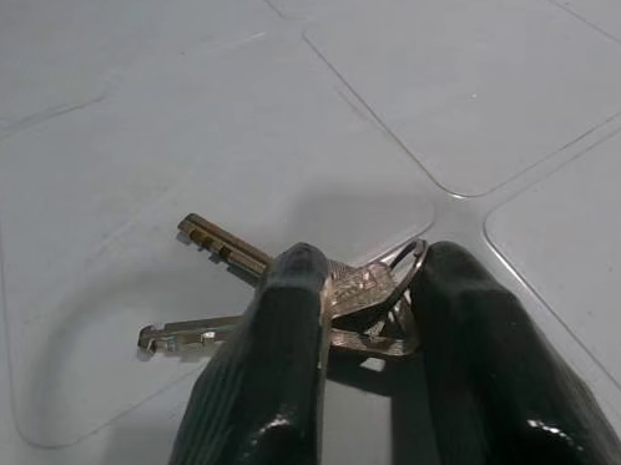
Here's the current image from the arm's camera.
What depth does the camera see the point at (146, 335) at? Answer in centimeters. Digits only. 10.4
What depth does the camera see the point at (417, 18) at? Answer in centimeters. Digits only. 19.4
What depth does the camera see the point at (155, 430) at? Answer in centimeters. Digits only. 9.4
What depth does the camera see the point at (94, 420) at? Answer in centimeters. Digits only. 9.5
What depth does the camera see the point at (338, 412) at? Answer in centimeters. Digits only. 9.4
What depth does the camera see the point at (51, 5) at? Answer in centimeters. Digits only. 20.8
